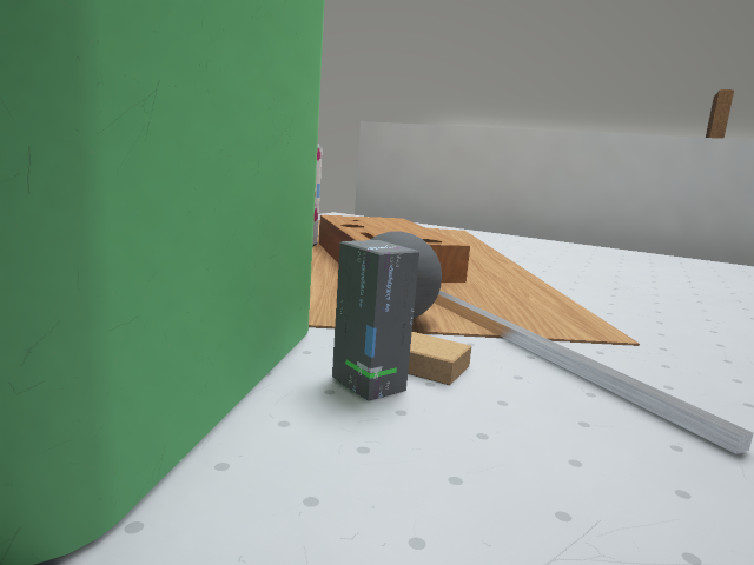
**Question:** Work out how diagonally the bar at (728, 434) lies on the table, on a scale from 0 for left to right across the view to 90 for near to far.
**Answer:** 63 degrees

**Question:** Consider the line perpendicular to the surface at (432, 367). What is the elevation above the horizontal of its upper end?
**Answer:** 0 degrees

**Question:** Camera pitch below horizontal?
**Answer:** 13 degrees

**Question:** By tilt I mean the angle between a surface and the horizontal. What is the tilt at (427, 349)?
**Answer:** 2 degrees

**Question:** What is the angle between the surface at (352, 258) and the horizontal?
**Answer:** 90 degrees

